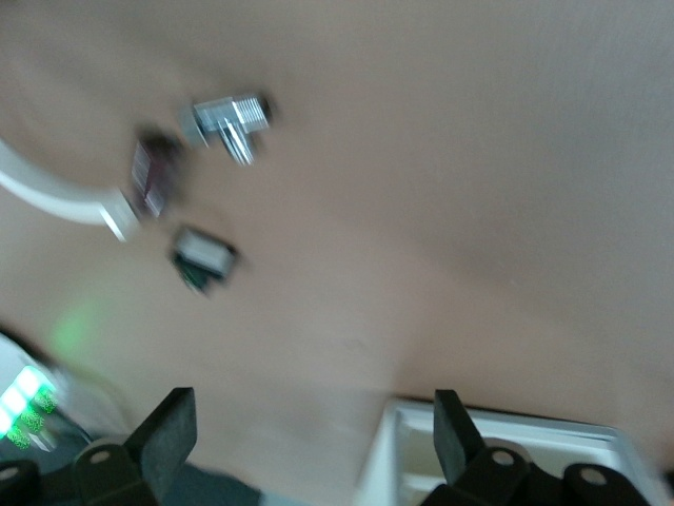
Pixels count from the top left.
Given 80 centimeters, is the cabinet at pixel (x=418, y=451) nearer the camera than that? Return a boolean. true
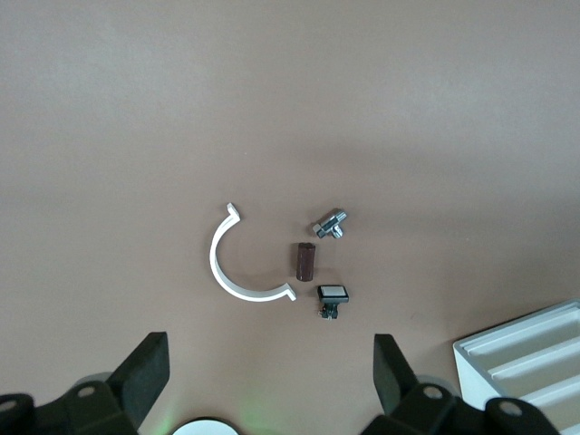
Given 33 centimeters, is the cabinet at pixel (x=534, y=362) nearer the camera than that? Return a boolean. false
